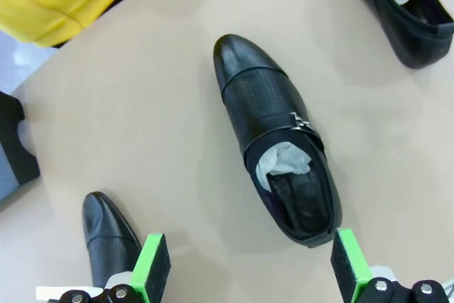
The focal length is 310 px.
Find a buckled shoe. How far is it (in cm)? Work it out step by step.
Pixel: (267, 100)
Edges: (240, 150), (313, 126)
Size in the image = √((313 − 240)² + (150 − 126)²) = 77 px
Real size ≈ 7.8 cm
Depth = focal length × real size / size in the image = 310 × 7.8 / 77 = 31.4 cm
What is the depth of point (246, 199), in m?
0.392
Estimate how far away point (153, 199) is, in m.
0.418
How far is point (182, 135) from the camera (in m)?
0.412
